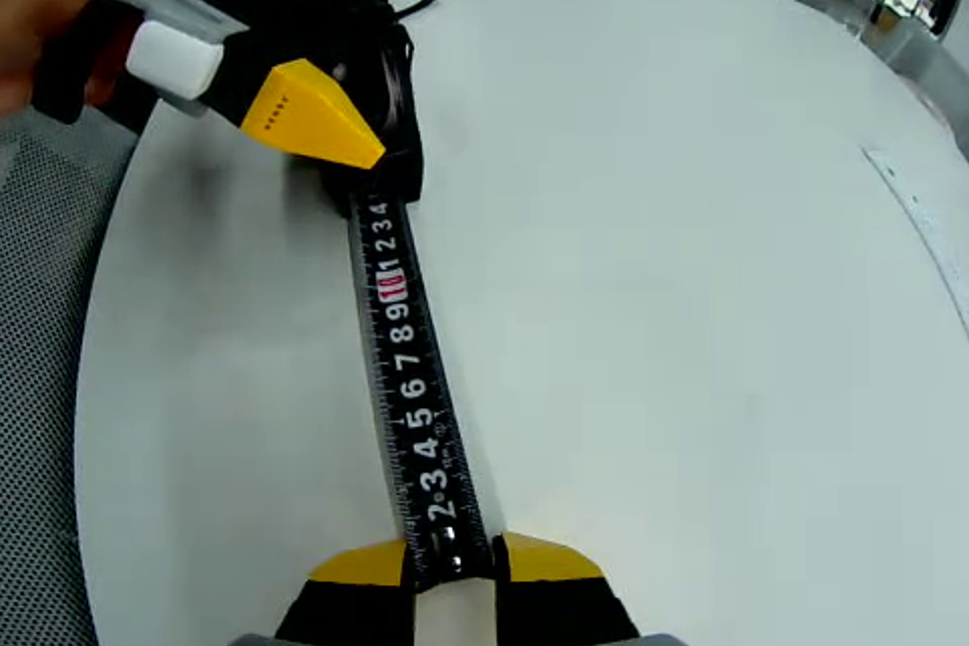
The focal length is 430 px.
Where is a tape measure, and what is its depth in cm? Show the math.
Location: (427, 469)
Edge pixels: (373, 397), (446, 379)
Apparent size = sqrt((446 - 373)^2 + (397 - 379)^2) = 75 px
True size: about 2.3 cm
Depth = focal length * true size / apparent size = 430 * 2.3 / 75 = 13.2 cm
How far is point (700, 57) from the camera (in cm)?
24.9
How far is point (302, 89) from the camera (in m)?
0.112
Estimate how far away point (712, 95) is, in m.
0.224
